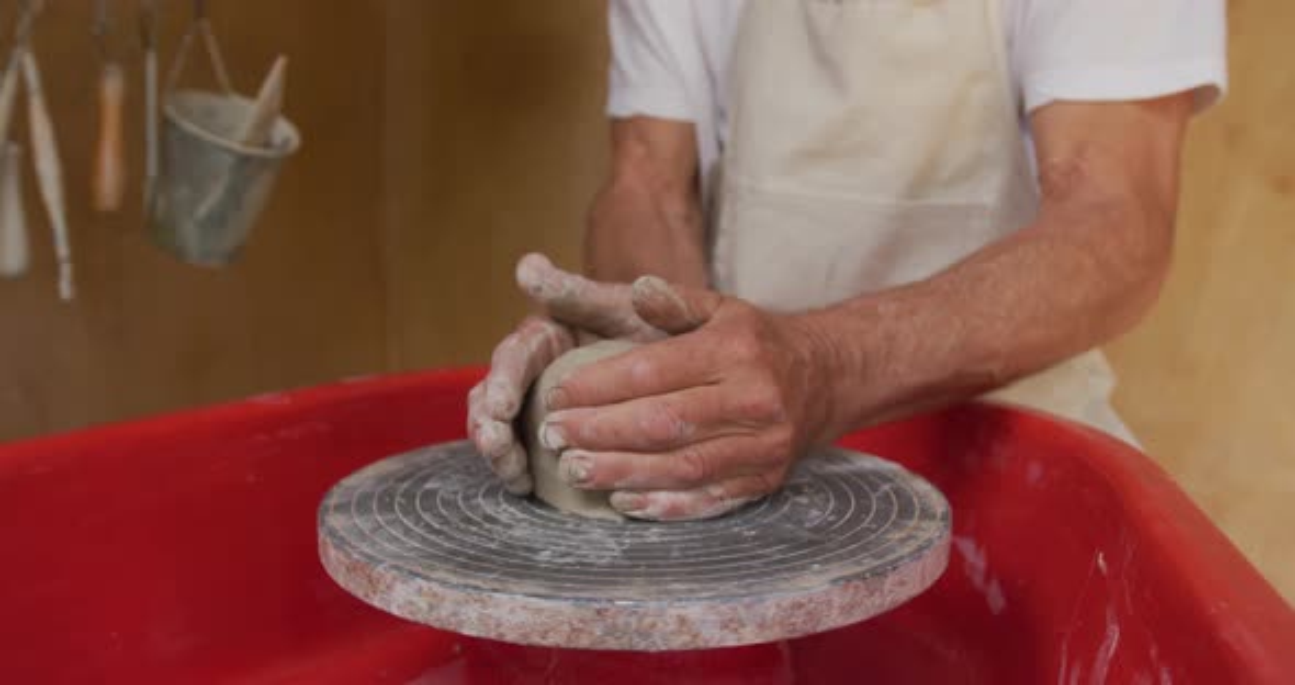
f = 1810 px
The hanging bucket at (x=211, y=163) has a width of 0.3 ft.
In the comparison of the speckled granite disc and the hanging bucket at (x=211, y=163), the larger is the speckled granite disc.
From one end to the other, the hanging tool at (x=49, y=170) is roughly 0.7 ft.
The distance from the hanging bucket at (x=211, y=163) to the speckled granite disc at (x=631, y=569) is 2.4 ft.
